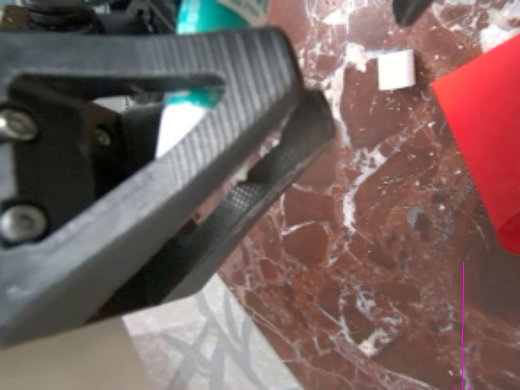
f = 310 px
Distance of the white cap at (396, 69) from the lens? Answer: Its depth is about 213 millimetres.
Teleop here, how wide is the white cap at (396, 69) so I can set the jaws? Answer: I'd put it at 25 millimetres.
